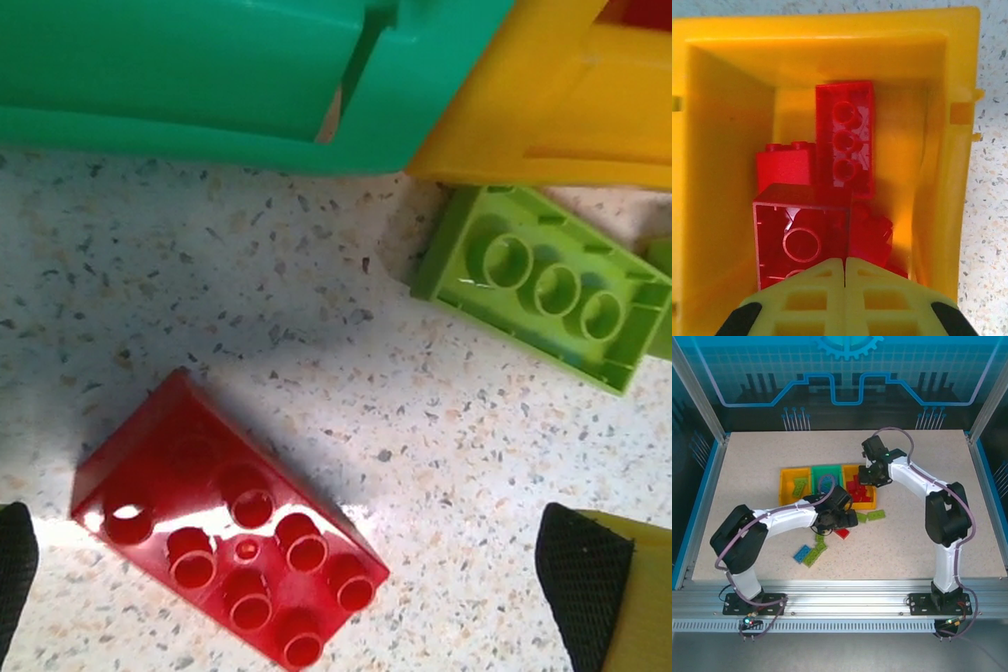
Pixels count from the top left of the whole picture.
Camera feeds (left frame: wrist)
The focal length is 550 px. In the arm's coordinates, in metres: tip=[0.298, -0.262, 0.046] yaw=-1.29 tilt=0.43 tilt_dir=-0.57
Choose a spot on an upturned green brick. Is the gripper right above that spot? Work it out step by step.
Upturned green brick: at (545, 287)
Spot straight below the gripper: (264, 499)
Offset right in the picture ≈ 0.074 m
Offset up in the picture ≈ 0.037 m
Picture right, in the arm's axes = (cos(yaw), sin(yaw)) = (cos(-1.29), sin(-1.29)) = (0.277, -0.961)
Picture up, in the arm's axes = (-sin(yaw), cos(yaw)) = (0.961, 0.277)
Move = offset right · picture right + offset up · picture up = 0.074 · (0.277, -0.961) + 0.037 · (0.961, 0.277) = (0.056, -0.061) m
Target = tip + move = (0.298, -0.262) + (0.056, -0.061) = (0.354, -0.323) m
Length of the move = √(0.056² + (-0.061)²) = 0.083 m
Lined up (within 0.02 m)? 0.083 ≥ 0.02, so no
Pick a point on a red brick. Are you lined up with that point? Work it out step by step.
Red brick: at (230, 540)
Spot straight below the gripper: (264, 499)
Offset right in the picture ≈ -0.006 m
Offset up in the picture ≈ -0.010 m
Picture right, in the arm's axes = (cos(yaw), sin(yaw)) = (cos(-1.29), sin(-1.29)) = (0.277, -0.961)
Picture up, in the arm's axes = (-sin(yaw), cos(yaw)) = (0.961, 0.277)
Move = offset right · picture right + offset up · picture up = -0.006 · (0.277, -0.961) + (-0.010) · (0.961, 0.277) = (-0.011, 0.003) m
Target = tip + move = (0.298, -0.262) + (-0.011, 0.003) = (0.287, -0.259) m
Length of the move = √((-0.011)² + 0.003²) = 0.011 m
Lined up (within 0.02 m)? 0.011 < 0.02, so yes
